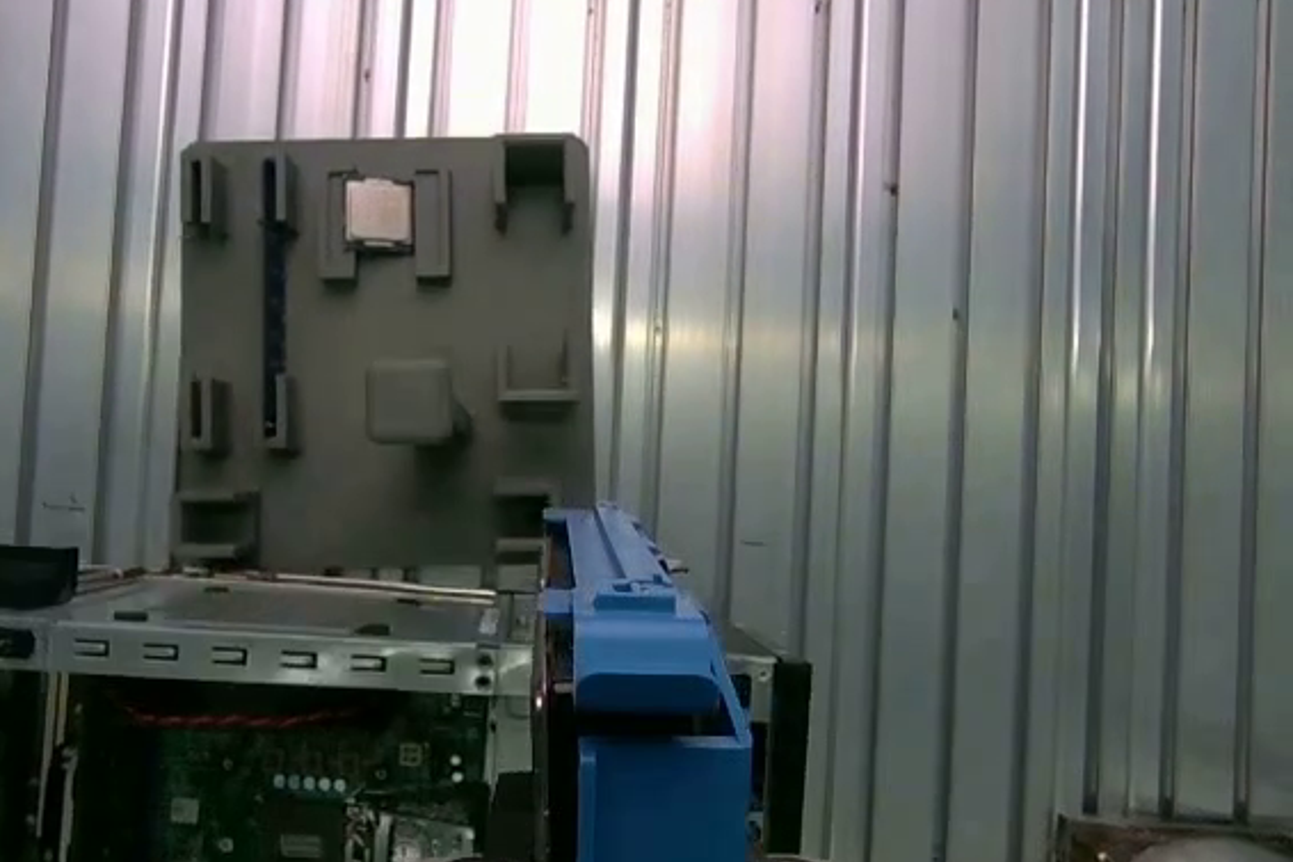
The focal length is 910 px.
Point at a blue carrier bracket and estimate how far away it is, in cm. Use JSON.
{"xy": [661, 716], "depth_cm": 11.5}
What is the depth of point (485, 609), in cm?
37.6
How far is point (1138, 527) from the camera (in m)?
0.476
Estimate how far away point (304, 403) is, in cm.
45.7
